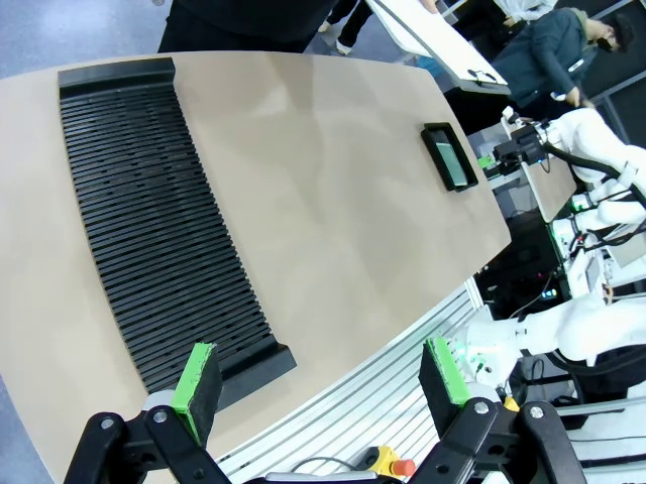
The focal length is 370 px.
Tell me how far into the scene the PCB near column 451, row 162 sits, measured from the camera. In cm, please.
90 centimeters

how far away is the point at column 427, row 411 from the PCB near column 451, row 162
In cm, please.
64 centimeters

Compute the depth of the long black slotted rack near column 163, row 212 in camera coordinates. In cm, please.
43 centimeters

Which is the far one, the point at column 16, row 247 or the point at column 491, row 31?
The point at column 491, row 31

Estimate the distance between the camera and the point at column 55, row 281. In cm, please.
34 centimeters

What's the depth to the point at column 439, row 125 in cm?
89 centimeters

